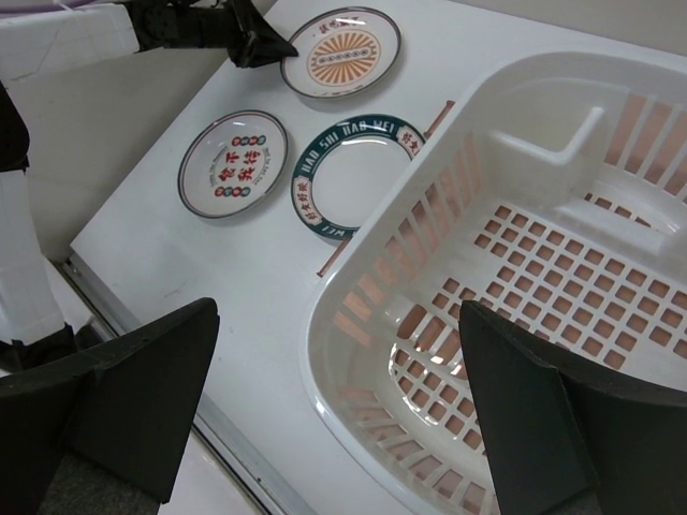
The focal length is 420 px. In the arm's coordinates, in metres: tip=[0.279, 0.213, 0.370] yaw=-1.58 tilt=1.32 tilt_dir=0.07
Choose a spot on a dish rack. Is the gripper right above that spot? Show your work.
Dish rack: at (540, 208)
Where the gripper would land: (450, 403)
Offset right in the image ≈ 0.122 m
Offset up in the image ≈ 0.203 m
Image right, in the arm's axes = (cos(yaw), sin(yaw)) = (cos(-1.58), sin(-1.58)) = (-0.009, -1.000)
Image up, in the arm's axes = (-sin(yaw), cos(yaw)) = (1.000, -0.009)
Move = offset right × image right + offset up × image up = 0.122 × (-0.009, -1.000) + 0.203 × (1.000, -0.009) = (0.202, -0.124) m
Goal = tip + move = (0.279, 0.213) + (0.202, -0.124) = (0.481, 0.089) m
Length of the move = √(0.202² + (-0.124)²) = 0.237 m
Lined up (within 0.02 m)? 0.237 ≥ 0.02, so no
